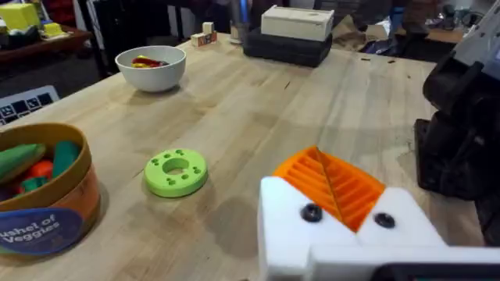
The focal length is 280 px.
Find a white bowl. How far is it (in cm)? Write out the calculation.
Position in the image: (157, 79)
Edges: (119, 69), (184, 69)
Size in the image = 184 - 119 = 65 px
Actual size ~ 13.1 cm
Distance = focal length * actual size / size in the image = 280 * 13.1 / 65 = 56.4 cm
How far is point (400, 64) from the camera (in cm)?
82.1
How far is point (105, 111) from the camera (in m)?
0.574
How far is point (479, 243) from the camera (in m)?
0.335
